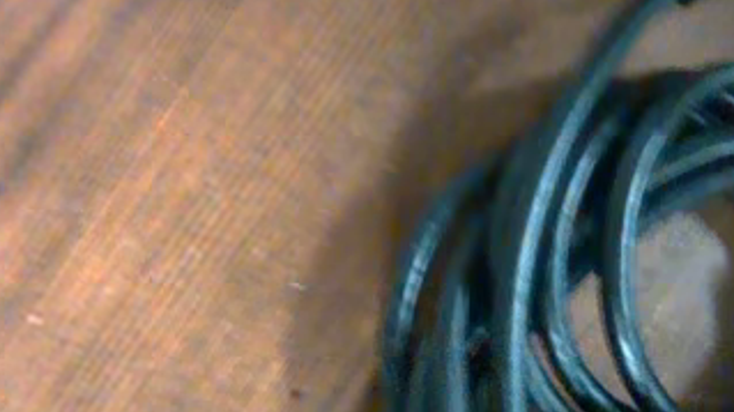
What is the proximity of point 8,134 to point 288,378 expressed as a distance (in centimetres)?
6.6

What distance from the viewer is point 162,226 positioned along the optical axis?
0.463 ft

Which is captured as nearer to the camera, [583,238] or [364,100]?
[583,238]

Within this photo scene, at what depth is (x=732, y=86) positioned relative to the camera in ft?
0.397

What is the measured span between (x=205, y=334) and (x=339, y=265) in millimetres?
28

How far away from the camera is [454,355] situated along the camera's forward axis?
0.381 ft

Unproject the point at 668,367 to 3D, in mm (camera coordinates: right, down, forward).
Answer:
(59, 32, 140)

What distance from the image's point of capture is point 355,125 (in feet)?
0.462

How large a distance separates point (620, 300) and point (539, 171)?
0.025 metres

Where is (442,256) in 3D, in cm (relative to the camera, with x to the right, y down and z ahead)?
(1.4, 0.9, 13.1)

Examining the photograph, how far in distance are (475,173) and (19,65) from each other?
0.083 m

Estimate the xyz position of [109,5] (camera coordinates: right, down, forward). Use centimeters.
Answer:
(-4.5, -3.5, 14.1)

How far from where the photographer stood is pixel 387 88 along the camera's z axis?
14.1 centimetres

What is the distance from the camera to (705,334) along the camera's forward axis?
5.50 inches

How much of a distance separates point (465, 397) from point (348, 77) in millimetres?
62

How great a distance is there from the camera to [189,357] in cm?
14.1

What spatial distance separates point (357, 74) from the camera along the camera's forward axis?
0.141m

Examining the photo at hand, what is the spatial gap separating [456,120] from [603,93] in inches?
1.14

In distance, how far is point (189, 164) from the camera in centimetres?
14.1

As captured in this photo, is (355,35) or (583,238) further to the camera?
(355,35)
